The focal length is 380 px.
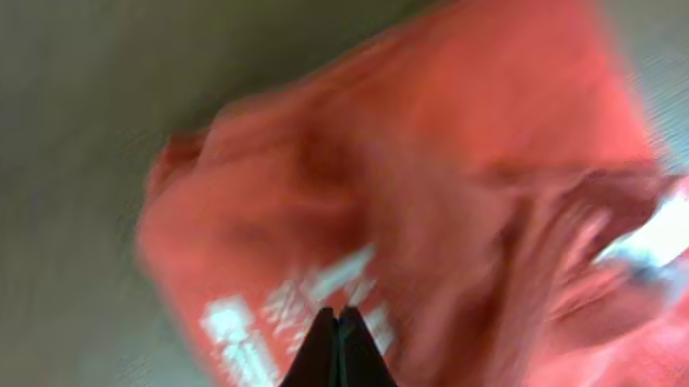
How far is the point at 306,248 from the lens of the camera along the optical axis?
15.6cm

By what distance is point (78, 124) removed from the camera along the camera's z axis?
0.516 feet

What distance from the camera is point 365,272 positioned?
0.158 metres

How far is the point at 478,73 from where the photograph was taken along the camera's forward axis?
15.8 cm

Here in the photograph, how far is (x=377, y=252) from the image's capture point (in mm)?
157

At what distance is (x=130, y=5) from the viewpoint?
0.153 meters

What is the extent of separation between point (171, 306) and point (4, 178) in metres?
0.088

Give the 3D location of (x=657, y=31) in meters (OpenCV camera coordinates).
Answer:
(0.140, -0.073, 0.170)

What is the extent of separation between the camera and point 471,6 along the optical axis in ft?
0.514

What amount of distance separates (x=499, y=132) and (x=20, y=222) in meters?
0.207

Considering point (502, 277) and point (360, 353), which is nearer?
point (360, 353)

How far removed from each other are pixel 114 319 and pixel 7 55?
11.8 cm

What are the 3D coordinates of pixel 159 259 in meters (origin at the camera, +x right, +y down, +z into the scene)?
(-0.077, 0.027, 0.158)

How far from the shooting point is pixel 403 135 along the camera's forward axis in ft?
0.517

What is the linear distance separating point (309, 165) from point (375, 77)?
0.045 m

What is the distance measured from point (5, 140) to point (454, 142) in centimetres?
18.7

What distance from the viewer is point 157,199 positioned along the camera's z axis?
15.5cm

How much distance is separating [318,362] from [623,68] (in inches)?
7.39

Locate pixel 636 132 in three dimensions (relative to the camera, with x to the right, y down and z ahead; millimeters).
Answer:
(131, -28, 171)

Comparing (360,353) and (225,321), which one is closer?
(360,353)

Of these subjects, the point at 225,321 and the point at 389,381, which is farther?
the point at 225,321
